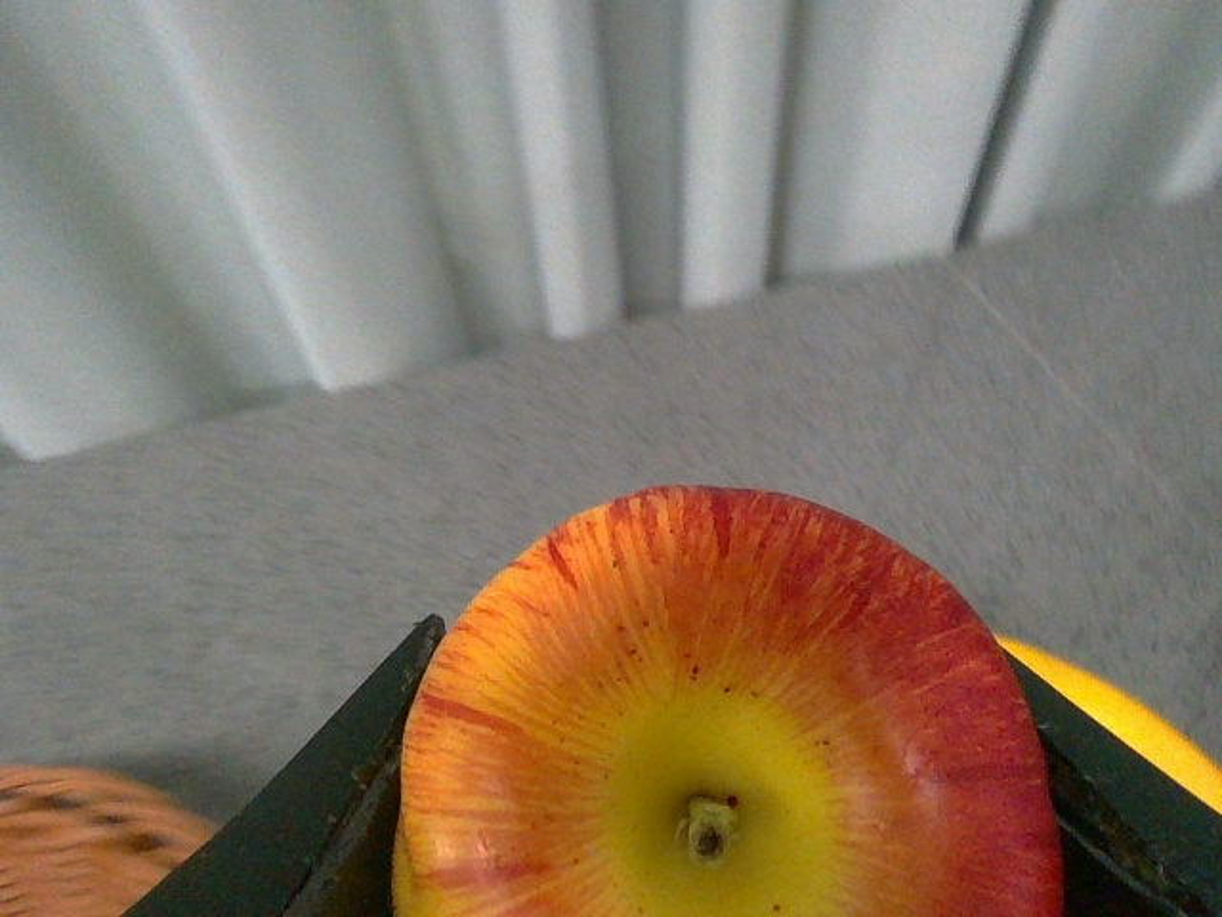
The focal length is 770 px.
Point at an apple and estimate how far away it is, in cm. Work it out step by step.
Location: (718, 705)
Endpoints: (415, 702), (1024, 702)
Span in pixels = 1024 - 415 = 609 px
Real span ≈ 5.5 cm
Depth = focal length · real span / span in pixels = 770 · 5.5 / 609 = 7.0 cm
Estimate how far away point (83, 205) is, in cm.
31.6
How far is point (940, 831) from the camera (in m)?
0.062
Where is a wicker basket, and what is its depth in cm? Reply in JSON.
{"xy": [90, 839], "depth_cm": 18.4}
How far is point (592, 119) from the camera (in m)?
0.320
